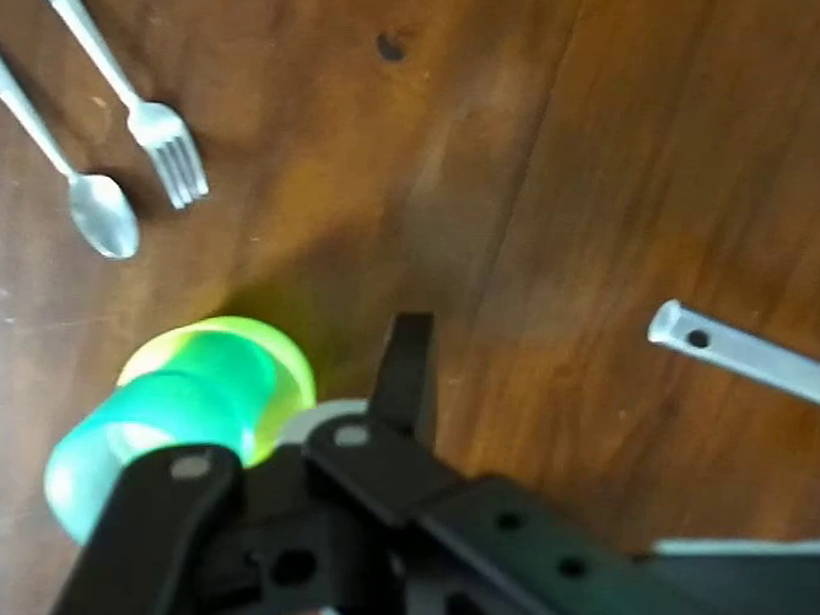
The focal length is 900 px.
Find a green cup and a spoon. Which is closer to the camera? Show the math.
Green cup: pixel (217, 378), depth ~ 49.5 cm
Spoon: pixel (97, 203), depth ~ 55.6 cm
Comparison: 49.5 < 55.6
Closer to the camera: green cup
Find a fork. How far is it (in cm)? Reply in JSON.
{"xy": [157, 127], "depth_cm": 54.0}
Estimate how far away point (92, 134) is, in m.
0.548
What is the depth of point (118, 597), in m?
0.088
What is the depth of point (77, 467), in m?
0.439
